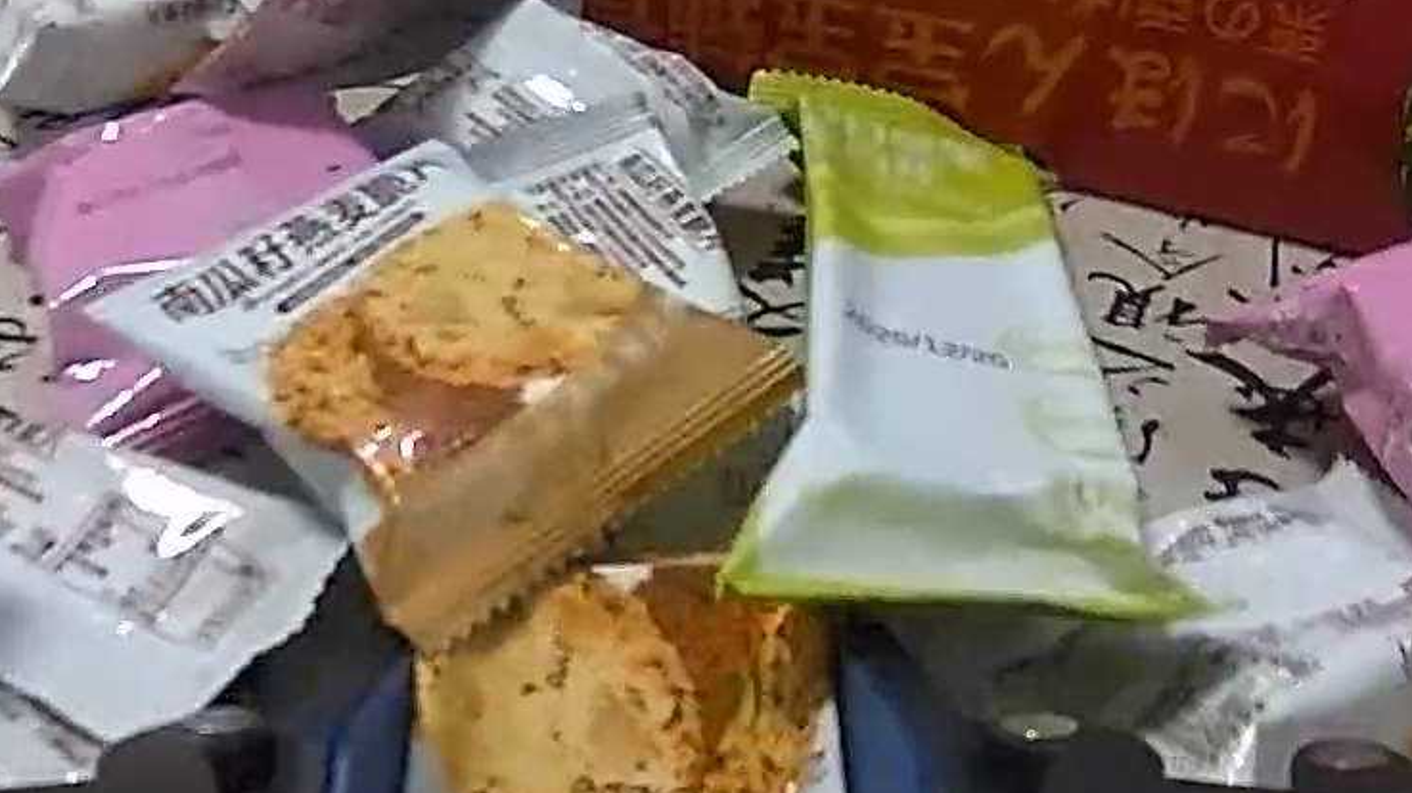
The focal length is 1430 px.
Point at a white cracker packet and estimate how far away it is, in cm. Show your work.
Position in the image: (533, 67)
Endpoints: (432, 69), (784, 125)
Apparent size = sqrt((784 - 432)**2 + (125 - 69)**2) = 356 px
Real size ~ 6.6 cm
Depth = focal length * real size / apparent size = 1430 * 6.6 / 356 = 26.5 cm
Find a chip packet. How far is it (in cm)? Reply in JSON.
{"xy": [960, 456], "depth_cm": 16.7}
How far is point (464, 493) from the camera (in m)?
0.14
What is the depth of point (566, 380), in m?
0.15
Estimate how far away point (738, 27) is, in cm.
29.0
